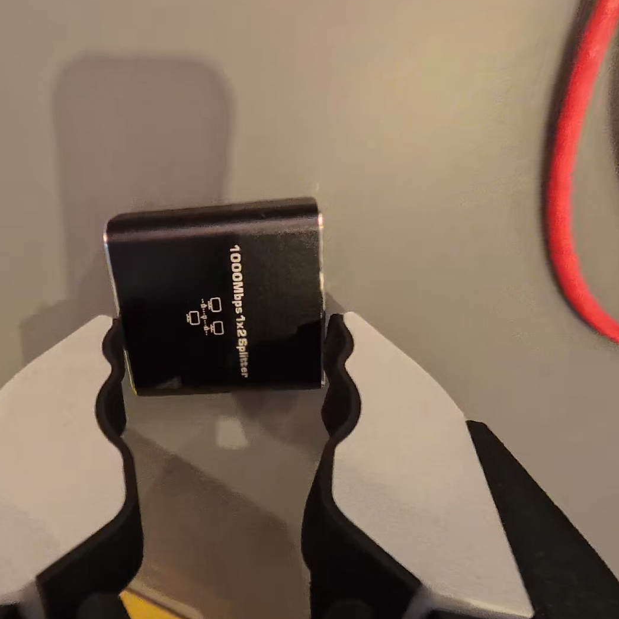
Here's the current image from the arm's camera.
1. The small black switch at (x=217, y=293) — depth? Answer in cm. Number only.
12.6
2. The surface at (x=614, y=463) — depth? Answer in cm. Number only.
17.8
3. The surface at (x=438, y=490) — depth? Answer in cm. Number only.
7.9
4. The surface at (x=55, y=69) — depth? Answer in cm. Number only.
12.4
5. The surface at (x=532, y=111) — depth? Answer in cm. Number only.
13.7
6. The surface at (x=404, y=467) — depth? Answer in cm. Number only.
8.2
